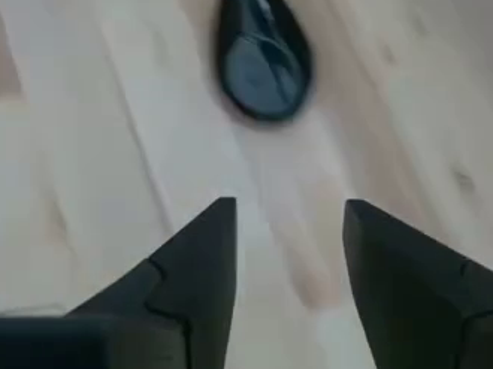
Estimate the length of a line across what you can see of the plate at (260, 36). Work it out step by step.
Real size ≈ 4.2 cm
Edges: (218, 26), (299, 26)
Apparent size = 299 - 218 = 81 px
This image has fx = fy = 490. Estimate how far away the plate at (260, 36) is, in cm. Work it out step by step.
Distance from the camera = focal length × real size / apparent size = 490 × 4.2 / 81 = 25.4 cm
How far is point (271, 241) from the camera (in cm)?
23.0
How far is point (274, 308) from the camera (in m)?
0.222
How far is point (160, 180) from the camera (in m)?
0.232
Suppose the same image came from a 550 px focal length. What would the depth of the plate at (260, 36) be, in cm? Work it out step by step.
Distance from the camera = focal length × real size / apparent size = 550 × 4.2 / 81 = 28.5 cm
